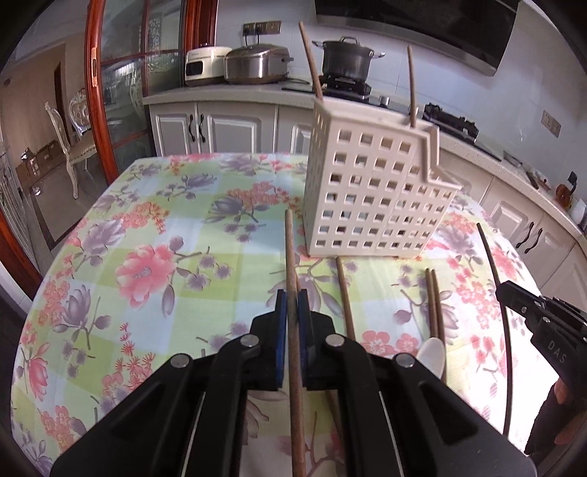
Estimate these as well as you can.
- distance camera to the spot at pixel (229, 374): 6 cm.
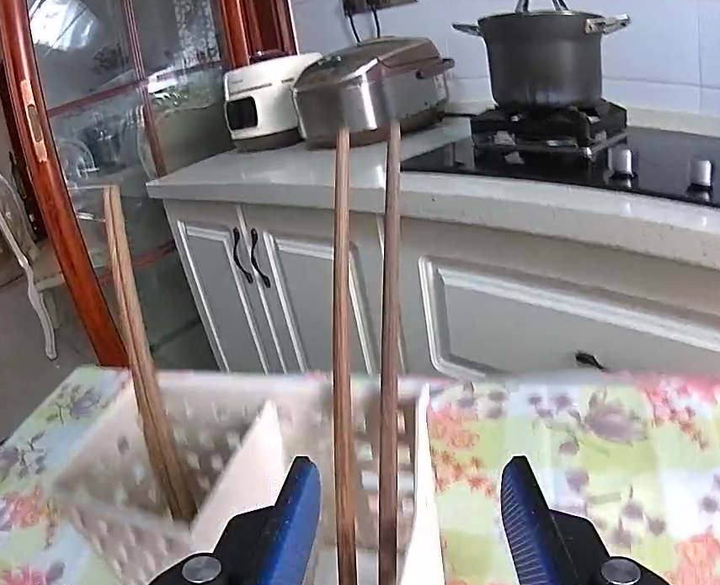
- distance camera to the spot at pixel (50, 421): 50 cm.
